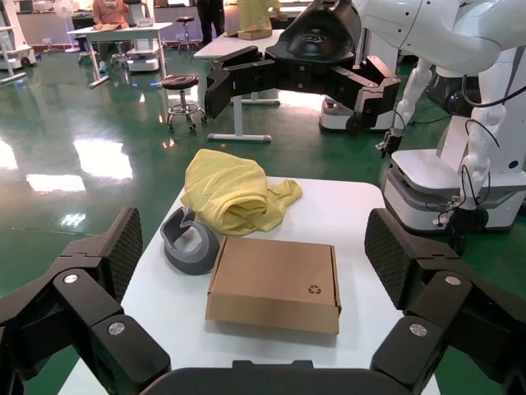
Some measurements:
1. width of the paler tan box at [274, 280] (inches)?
~9.2 inches
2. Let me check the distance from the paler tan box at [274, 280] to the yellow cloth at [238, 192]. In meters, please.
~0.312 meters
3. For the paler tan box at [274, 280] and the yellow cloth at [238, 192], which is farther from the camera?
The yellow cloth
